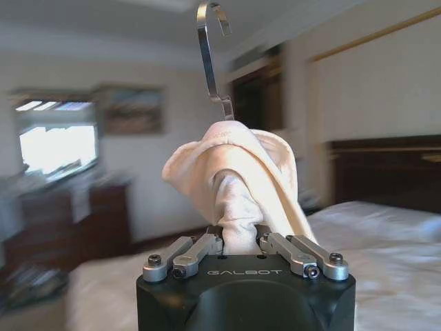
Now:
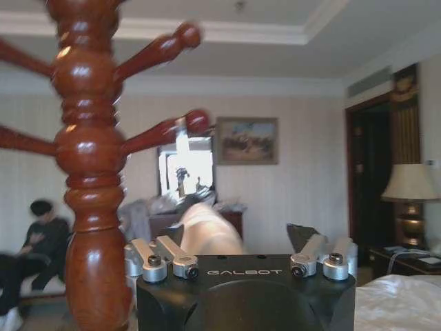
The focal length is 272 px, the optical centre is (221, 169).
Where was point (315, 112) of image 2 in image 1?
[200, 84]
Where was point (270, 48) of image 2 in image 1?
[150, 9]
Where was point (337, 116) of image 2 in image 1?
[221, 89]
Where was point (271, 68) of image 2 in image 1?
[154, 33]
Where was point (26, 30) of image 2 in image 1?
out of view
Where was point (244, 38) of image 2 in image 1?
out of view
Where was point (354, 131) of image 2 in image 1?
[235, 104]
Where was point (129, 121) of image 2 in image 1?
out of view
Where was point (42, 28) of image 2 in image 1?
out of view
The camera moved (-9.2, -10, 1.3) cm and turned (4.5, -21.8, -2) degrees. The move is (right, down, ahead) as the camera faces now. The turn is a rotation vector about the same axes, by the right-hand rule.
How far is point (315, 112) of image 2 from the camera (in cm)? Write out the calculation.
Same point in image 1: (200, 84)
Lens distortion: small
With the camera's turn undone = (200, 84) rotated by (-4.5, 21.8, 2) degrees = (308, 105)
Disparity in x = 308 − 315 = -7 px, too small to triangulate
Estimated depth ≈ 365.0 cm
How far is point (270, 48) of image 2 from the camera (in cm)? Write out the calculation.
Same point in image 1: (150, 9)
Lens distortion: small
With the camera's turn undone = (150, 9) rotated by (-4.5, 21.8, 2) degrees = (261, 39)
Disparity in x = 261 − 270 = -9 px, too small to triangulate
Estimated depth ≈ 266.0 cm
